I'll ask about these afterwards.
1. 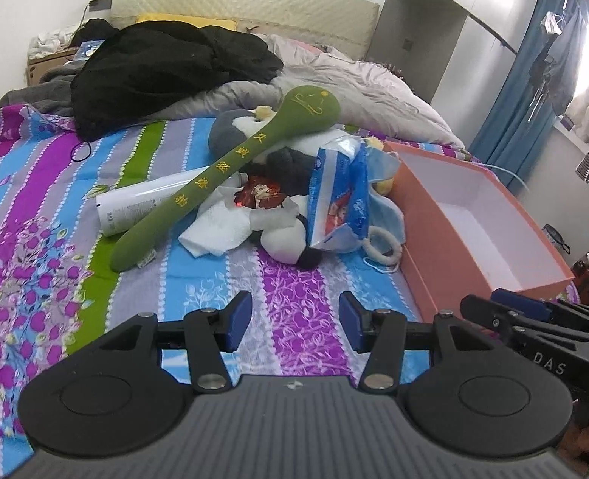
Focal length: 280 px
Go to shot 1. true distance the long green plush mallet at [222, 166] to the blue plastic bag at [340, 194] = 16 cm
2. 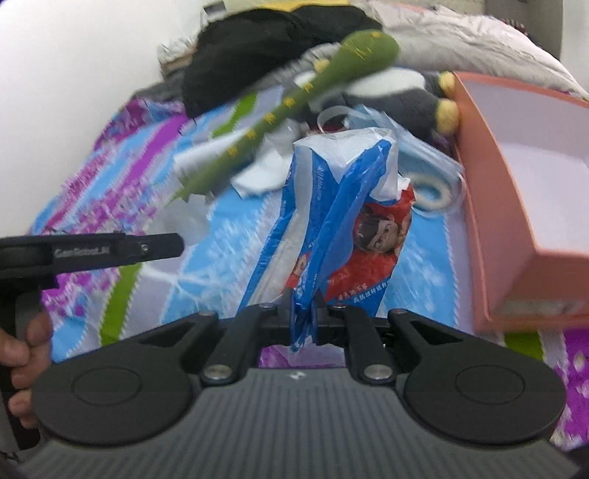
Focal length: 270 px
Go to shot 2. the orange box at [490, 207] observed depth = 20 cm
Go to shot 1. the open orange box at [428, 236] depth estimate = 36 cm
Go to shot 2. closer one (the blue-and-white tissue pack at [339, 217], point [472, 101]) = the blue-and-white tissue pack at [339, 217]
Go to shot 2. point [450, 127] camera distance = 31 cm
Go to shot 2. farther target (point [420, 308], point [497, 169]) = point [420, 308]
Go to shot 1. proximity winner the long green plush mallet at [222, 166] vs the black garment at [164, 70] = the long green plush mallet
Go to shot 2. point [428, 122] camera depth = 31 cm
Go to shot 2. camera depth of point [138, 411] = 4 cm
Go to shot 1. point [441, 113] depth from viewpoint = 180 cm
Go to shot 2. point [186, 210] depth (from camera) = 20 cm
